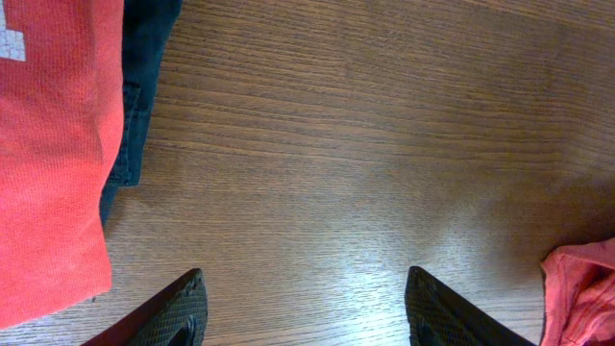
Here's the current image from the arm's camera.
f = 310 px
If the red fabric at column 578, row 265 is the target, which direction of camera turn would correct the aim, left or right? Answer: right
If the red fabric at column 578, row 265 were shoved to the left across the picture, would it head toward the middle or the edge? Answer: the middle
